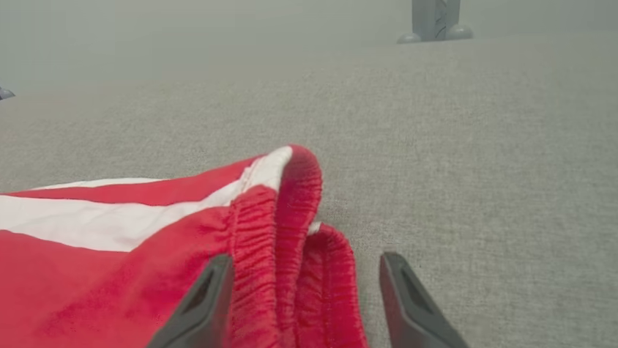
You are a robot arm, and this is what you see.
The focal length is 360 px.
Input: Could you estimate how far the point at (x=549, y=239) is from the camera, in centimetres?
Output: approximately 14.6 centimeters
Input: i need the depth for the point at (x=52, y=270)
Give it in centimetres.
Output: approximately 16.6 centimeters
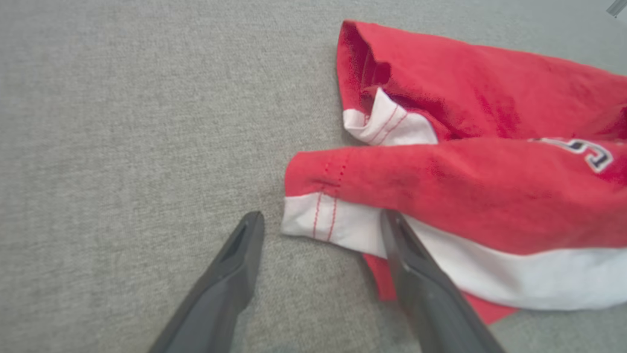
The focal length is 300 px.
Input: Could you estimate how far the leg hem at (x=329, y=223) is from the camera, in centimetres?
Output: approximately 10.5 centimeters
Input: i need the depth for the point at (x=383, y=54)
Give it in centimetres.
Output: approximately 13.9 centimeters
